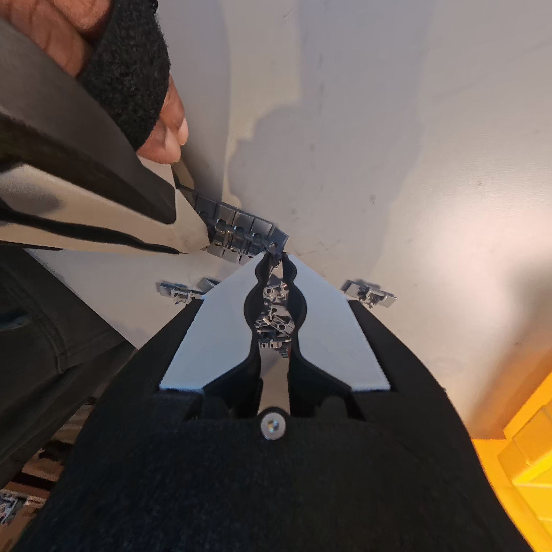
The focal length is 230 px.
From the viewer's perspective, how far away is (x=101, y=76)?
0.185ft

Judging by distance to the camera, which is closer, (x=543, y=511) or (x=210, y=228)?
(x=210, y=228)

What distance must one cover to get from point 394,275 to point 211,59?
159 mm

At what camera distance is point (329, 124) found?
0.369 ft

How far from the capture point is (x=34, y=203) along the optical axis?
0.06 meters

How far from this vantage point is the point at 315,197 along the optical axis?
13.5cm

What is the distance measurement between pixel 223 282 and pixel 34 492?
7.772 feet

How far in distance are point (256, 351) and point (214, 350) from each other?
0.01 m

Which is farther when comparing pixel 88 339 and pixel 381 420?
pixel 88 339

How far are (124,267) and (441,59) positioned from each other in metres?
0.22

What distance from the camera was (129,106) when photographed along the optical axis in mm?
64

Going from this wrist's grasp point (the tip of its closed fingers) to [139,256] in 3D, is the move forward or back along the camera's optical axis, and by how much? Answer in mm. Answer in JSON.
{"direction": "forward", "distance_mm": 21}

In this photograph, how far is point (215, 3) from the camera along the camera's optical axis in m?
0.09

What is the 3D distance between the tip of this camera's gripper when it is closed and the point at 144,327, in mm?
165

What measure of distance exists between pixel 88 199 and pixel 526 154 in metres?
0.18

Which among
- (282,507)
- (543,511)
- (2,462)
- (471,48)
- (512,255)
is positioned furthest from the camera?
(543,511)

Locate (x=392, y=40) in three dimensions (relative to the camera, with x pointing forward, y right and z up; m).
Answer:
(0.093, 0.047, 0.095)

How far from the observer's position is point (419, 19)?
0.291 feet

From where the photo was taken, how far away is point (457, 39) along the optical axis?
0.299ft

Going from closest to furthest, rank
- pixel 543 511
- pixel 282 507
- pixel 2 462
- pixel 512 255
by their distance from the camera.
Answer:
pixel 282 507, pixel 512 255, pixel 2 462, pixel 543 511

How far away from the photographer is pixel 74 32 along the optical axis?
2.06 inches

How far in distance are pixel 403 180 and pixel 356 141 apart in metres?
0.03

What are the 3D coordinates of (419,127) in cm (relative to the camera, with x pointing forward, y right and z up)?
(11.0, 6.8, 7.0)

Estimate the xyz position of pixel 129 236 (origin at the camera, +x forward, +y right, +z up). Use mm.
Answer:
(105, -66, 18)

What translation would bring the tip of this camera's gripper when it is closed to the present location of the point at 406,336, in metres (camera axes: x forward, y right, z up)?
(0.050, 0.114, -0.067)

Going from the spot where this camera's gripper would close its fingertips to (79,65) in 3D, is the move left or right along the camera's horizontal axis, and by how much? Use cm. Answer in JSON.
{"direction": "left", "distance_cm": 4.6}

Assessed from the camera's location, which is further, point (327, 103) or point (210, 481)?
point (327, 103)
